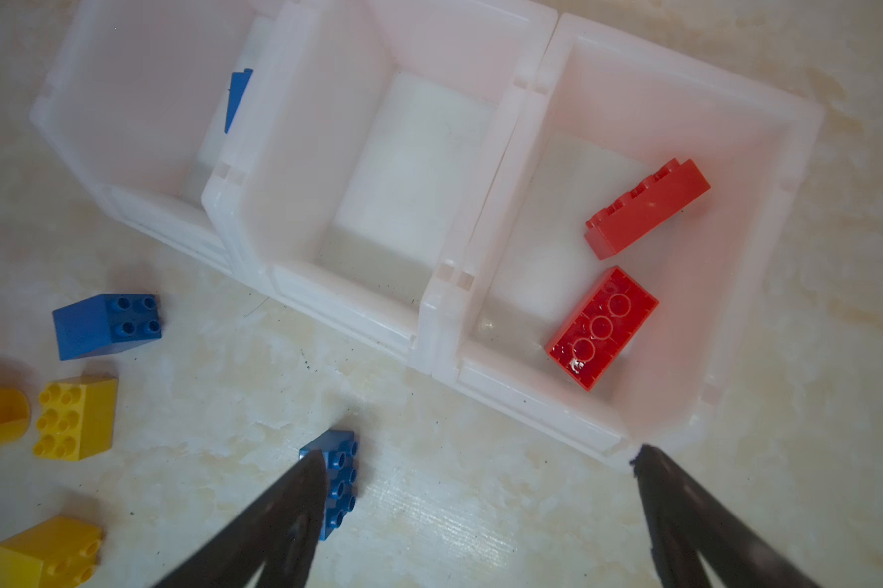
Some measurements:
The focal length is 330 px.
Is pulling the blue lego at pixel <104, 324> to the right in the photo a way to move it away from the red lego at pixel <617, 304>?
no
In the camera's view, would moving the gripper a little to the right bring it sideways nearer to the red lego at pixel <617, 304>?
yes
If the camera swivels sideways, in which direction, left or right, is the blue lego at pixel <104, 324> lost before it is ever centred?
right
